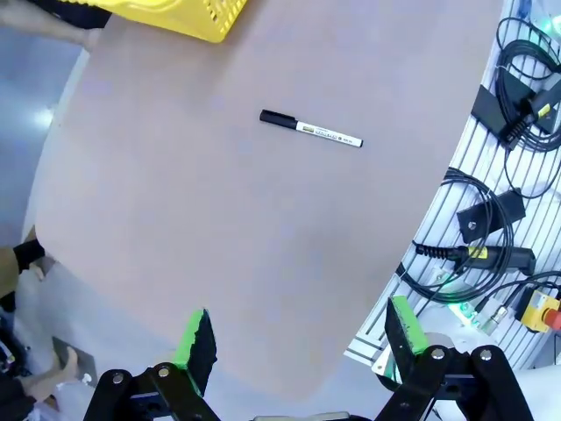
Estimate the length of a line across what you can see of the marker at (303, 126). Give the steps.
True size ≈ 13.6 cm
Edges: (260, 114), (362, 142)
Size in the image = √((362 − 260)² + (142 − 114)²) = 106 px
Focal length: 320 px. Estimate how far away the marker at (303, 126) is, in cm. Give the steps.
Distance from the camera = focal length × true size ÷ size in the image = 320 × 13.6 ÷ 106 = 41.1 cm
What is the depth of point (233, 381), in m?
1.454
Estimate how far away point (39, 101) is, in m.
1.498
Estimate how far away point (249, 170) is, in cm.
42.0
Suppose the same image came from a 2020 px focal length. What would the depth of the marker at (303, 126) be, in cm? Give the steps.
Distance from the camera = focal length × true size ÷ size in the image = 2020 × 13.6 ÷ 106 = 259.2 cm
